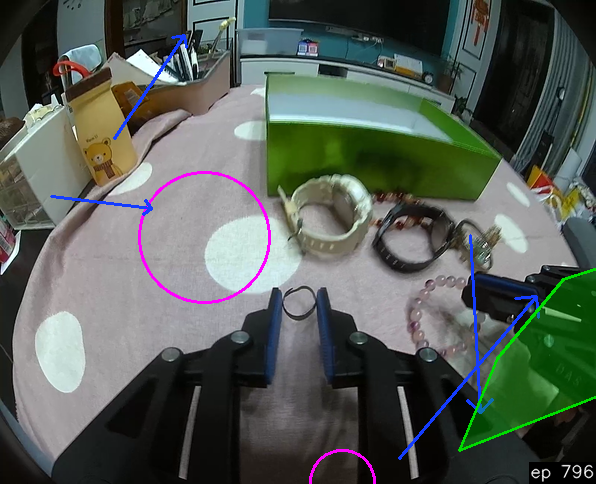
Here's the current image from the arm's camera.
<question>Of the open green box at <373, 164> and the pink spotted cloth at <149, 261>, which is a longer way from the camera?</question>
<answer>the open green box</answer>
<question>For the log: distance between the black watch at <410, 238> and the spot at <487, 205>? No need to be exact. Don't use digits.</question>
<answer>nineteen centimetres</answer>
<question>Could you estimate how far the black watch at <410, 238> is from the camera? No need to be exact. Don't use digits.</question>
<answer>nineteen centimetres</answer>
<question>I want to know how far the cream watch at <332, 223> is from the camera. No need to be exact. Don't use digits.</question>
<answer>nineteen centimetres</answer>
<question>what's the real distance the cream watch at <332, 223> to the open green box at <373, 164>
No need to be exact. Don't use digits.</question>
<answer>six centimetres</answer>
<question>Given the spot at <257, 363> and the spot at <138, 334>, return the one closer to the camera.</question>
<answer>the spot at <257, 363></answer>
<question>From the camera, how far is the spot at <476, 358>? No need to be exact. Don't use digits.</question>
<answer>twelve centimetres</answer>
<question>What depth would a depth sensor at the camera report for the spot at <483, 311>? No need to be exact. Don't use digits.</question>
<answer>ten centimetres</answer>
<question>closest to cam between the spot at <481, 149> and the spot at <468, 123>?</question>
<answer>the spot at <481, 149></answer>
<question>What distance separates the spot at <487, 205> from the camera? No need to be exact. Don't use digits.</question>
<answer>twenty-four centimetres</answer>
